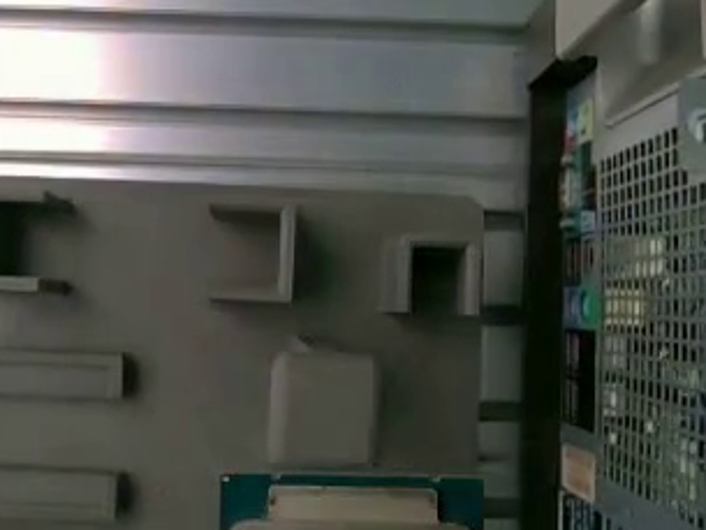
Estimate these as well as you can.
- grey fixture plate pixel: column 140, row 313
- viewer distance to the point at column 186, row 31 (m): 0.385
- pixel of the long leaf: no long leaf in this image
